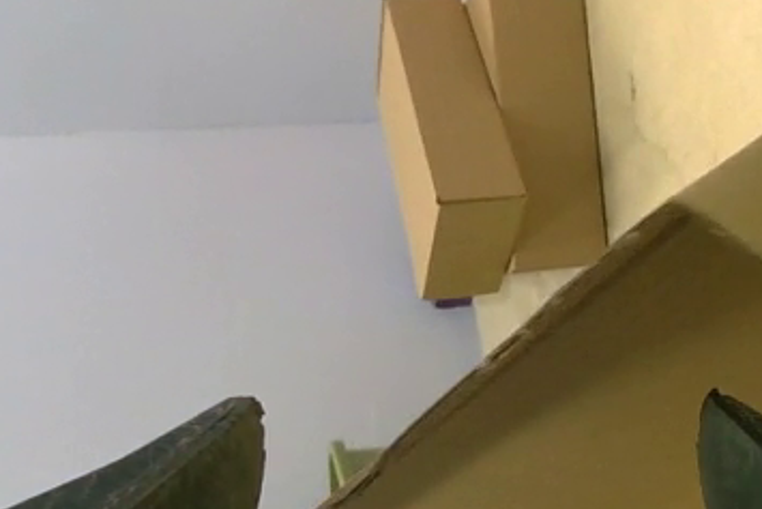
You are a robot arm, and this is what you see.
Looking down the gripper's axis, the fingertips are behind the box at (460, 190) by 26 centimetres.
